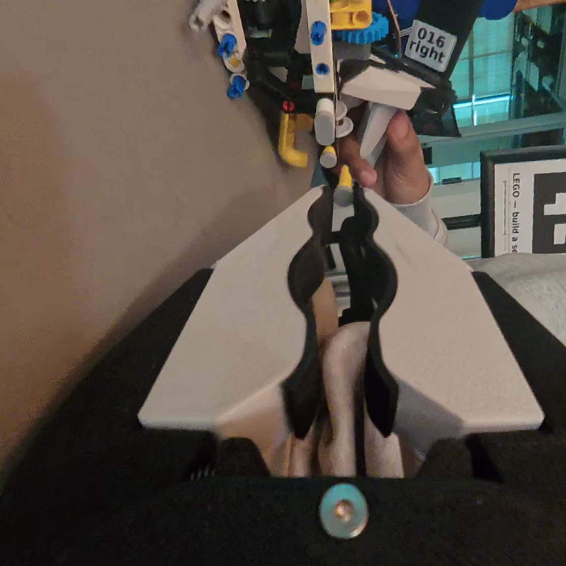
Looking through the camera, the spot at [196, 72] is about 5.3 inches away.
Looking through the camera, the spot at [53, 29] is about 3.2 inches away.
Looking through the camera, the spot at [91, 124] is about 3.6 inches away.
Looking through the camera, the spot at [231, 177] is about 6.1 inches away.
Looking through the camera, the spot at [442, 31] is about 11.2 inches away.
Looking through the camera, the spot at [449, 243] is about 103.3 inches away.
